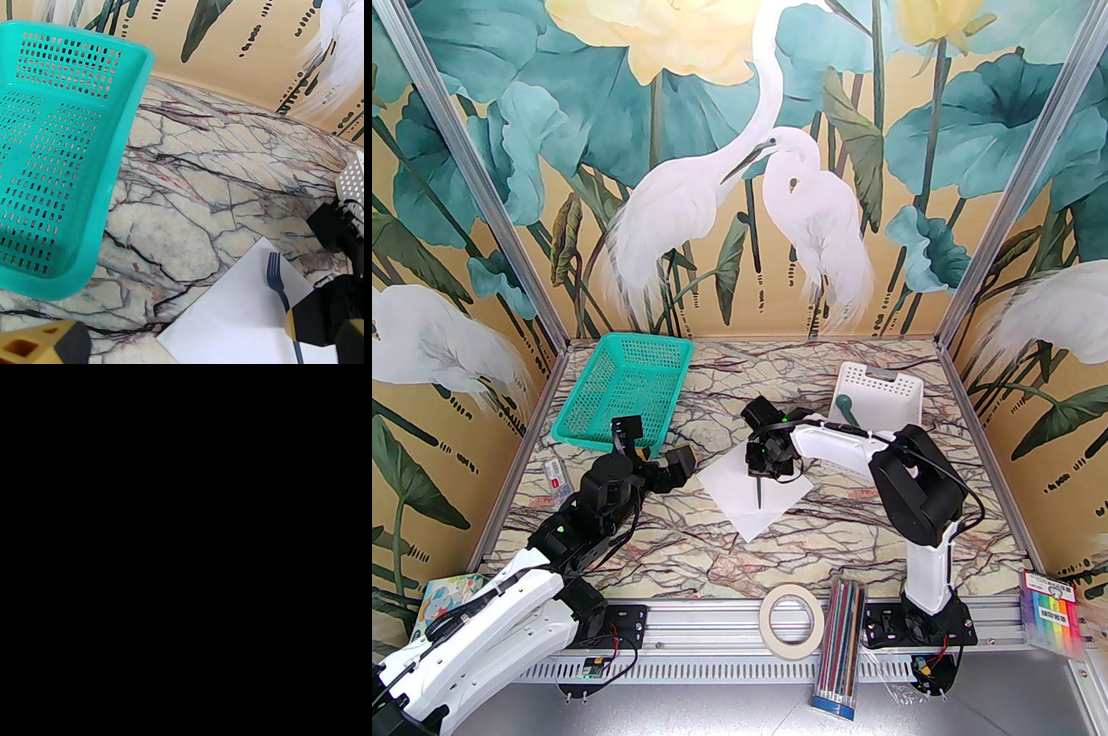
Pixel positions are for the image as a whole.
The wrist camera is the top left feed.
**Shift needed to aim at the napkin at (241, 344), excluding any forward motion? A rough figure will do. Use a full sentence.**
Lining the jaws up with the napkin at (241, 344) requires a translation of 4 cm right and 18 cm down.

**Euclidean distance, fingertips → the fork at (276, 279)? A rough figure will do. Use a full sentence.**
The gap between the jaw tips and the fork at (276, 279) is about 28 cm.

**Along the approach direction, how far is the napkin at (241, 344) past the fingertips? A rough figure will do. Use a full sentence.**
The remaining forward travel before the fingers are even with the napkin at (241, 344) is 12 cm.

